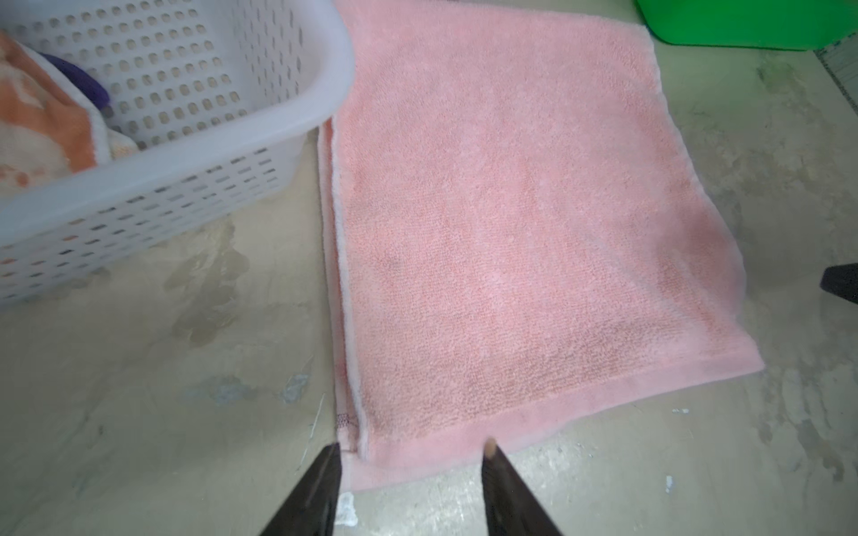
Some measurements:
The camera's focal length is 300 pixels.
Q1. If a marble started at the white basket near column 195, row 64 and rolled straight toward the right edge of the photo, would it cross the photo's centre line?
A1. yes

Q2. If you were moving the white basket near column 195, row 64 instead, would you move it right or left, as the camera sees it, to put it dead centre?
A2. right

